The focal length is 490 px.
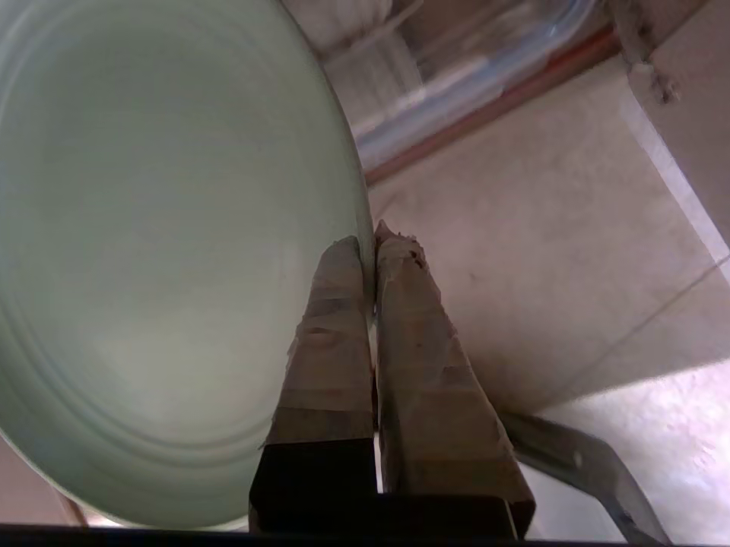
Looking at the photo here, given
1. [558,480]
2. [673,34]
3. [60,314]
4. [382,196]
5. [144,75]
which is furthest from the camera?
[382,196]

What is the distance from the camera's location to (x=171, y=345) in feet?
0.656

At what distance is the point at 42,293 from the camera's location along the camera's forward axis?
0.204m

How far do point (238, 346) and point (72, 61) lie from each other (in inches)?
4.90

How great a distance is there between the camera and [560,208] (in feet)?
2.034

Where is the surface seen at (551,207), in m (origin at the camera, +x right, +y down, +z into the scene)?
(0.229, -0.082, 0.624)

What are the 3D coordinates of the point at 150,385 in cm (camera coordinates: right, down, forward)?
(-9.1, 4.8, 20.1)

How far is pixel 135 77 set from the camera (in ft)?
0.563

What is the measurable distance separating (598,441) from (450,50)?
514mm

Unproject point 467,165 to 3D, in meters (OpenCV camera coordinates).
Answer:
(0.131, -0.139, 0.646)

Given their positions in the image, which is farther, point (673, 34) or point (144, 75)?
point (673, 34)

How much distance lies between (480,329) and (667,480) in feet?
0.980

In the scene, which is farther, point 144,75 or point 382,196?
point 382,196

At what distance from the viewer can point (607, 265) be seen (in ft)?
2.021

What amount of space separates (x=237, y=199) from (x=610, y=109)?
543 mm

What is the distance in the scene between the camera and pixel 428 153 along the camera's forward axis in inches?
21.87

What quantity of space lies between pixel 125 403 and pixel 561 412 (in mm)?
609

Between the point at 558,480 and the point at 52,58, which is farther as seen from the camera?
the point at 558,480

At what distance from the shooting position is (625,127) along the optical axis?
58.0cm

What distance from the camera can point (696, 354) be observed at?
60.4 cm

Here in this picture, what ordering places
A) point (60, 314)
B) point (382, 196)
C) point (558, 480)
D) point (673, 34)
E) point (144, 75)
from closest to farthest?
point (144, 75) < point (60, 314) < point (673, 34) < point (558, 480) < point (382, 196)

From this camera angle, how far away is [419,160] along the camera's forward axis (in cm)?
55.9

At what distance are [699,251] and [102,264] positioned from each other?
24.38 inches
